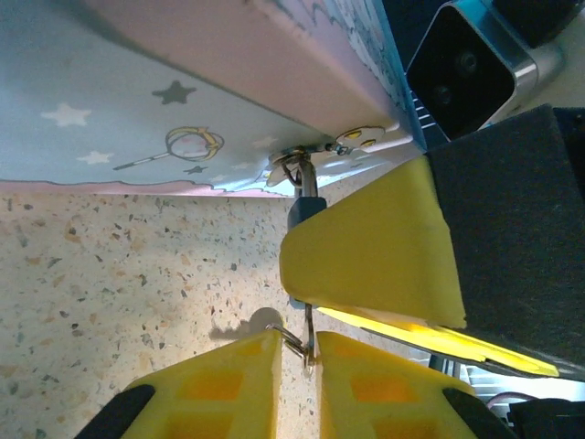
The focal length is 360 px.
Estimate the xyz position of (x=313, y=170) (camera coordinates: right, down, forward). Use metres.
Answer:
(0.006, -0.014, 0.102)

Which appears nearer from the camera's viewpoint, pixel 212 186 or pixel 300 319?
pixel 212 186

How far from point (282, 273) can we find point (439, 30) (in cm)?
11.0

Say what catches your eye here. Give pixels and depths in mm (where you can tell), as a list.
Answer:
- metal clasp (291, 166): 104 mm
- small dark padlock (306, 209)
- key (309, 331)

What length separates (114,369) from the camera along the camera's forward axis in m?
0.10

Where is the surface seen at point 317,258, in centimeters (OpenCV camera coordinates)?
(0.6, 0.9, 8.0)

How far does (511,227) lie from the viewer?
70mm

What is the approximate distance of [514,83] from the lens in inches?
4.50

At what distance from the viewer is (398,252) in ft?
0.24

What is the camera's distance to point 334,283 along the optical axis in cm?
7.7

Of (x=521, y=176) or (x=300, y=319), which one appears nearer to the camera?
(x=521, y=176)

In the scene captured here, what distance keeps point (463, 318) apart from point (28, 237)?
9.9 cm

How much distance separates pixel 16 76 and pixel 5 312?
2.30 inches

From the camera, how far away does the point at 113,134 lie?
6.7 centimetres

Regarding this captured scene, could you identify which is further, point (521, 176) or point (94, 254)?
point (94, 254)

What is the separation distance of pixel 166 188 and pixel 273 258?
83 millimetres

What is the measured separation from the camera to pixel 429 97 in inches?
5.89

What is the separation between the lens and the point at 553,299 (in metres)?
0.07
